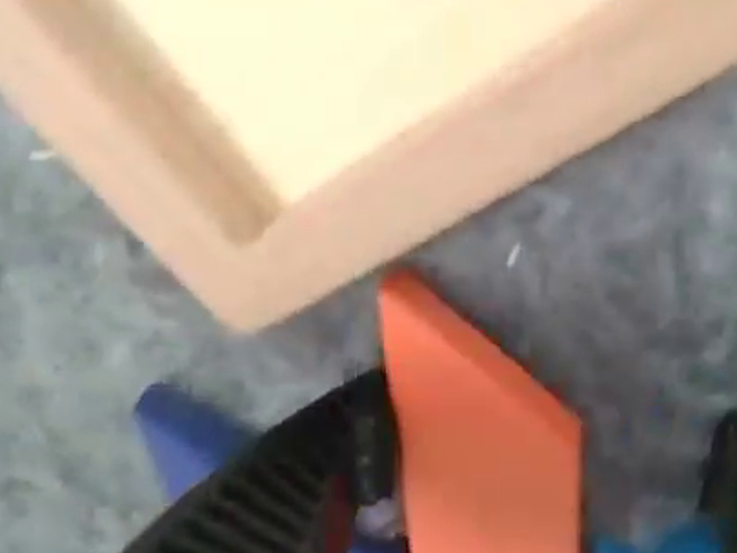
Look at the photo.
Operator: At what distance from the camera does the square wooden tray seen at (625, 60) appear?
(A) 0.08 metres
(B) 0.14 metres
Robot: (A) 0.08 metres
Operator: More than 0.13 metres between the camera and the spot at (532, 453)?
(A) No
(B) Yes
Robot: (A) No
Operator: How far back from the lens is the spot at (504, 144)?
(A) 0.03 metres
(B) 0.08 metres
(C) 0.06 metres
(D) 0.04 metres
Robot: (B) 0.08 metres
Operator: What depth does the camera see the spot at (472, 422) at?
(A) 0.23 metres
(B) 0.10 metres
Robot: (B) 0.10 metres
